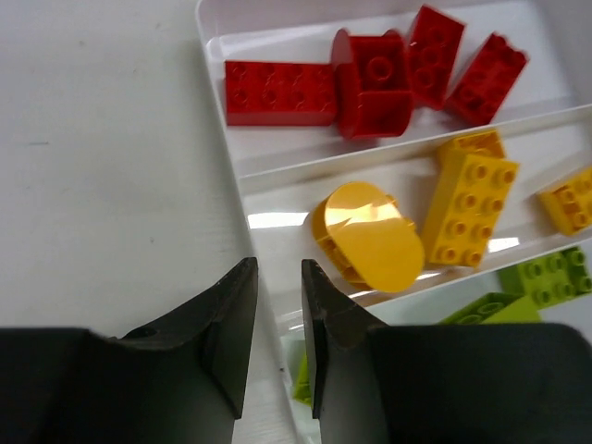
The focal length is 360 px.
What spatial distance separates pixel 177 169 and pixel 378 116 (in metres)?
0.117

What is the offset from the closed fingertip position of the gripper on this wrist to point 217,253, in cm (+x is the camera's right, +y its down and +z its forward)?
(-3.9, -0.1, 5.4)

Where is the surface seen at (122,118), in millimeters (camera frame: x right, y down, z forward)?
(-100, -62, 205)

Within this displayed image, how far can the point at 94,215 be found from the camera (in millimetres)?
195

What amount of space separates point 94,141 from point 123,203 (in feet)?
0.127

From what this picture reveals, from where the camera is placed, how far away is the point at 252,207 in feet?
0.687

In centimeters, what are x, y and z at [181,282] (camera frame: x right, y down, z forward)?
(-6.4, 3.0, 19.8)

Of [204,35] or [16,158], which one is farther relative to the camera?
[204,35]

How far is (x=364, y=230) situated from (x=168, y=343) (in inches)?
5.35

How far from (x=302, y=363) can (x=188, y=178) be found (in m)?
0.120

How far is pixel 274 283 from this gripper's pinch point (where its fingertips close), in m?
0.058

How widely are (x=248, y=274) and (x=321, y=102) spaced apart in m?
0.118

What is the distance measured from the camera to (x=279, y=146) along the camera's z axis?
0.216 metres

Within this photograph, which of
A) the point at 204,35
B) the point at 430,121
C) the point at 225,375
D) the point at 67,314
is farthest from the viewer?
the point at 430,121

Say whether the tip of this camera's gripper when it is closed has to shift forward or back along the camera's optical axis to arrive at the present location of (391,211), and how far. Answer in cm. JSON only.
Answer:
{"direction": "forward", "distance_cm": 4.1}

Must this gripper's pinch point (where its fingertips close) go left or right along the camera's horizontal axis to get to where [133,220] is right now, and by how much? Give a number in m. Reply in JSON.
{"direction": "left", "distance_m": 0.085}

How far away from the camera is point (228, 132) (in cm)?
21.2

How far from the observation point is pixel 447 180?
201 mm

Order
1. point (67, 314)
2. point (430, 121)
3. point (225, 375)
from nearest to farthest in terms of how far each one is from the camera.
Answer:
point (225, 375) < point (67, 314) < point (430, 121)

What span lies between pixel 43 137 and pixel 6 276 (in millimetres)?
76

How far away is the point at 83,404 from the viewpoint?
0.117 ft

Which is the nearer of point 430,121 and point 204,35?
point 204,35

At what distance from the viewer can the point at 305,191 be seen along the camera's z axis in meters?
0.216

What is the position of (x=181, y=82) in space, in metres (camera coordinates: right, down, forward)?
(-0.069, -0.086, 0.214)

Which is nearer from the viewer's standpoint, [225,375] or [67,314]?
[225,375]

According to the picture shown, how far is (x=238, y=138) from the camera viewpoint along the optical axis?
0.697ft

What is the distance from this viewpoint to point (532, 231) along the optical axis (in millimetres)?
241
